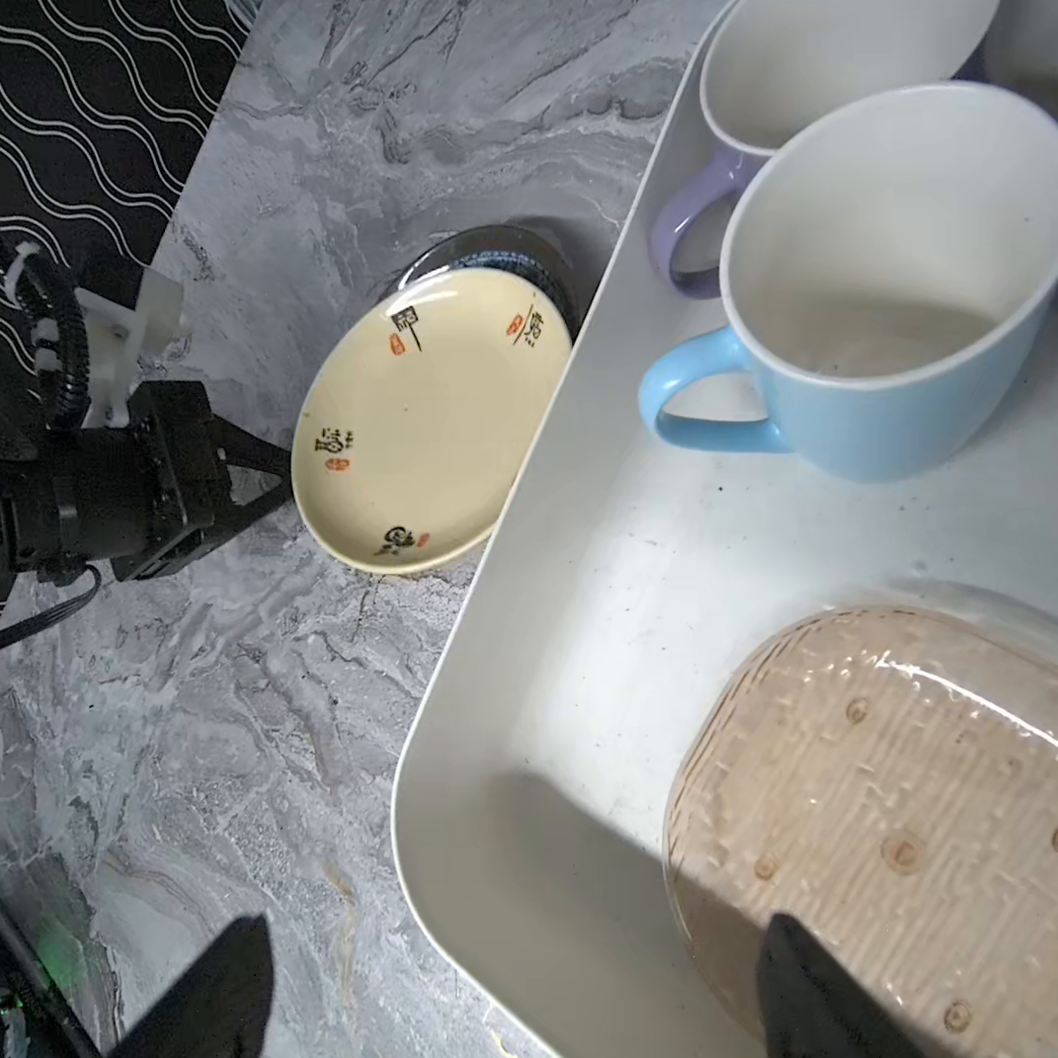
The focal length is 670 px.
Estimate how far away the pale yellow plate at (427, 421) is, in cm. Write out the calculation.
True size: about 15.8 cm
Edges: (354, 565), (486, 270)
Size in the image = sqrt((486 - 354)^2 + (565 - 270)^2) = 323 px
Depth = focal length * true size / size in the image = 670 * 15.8 / 323 = 32.8 cm
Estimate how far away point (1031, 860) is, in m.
0.210
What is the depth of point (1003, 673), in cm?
22.4
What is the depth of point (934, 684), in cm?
23.4
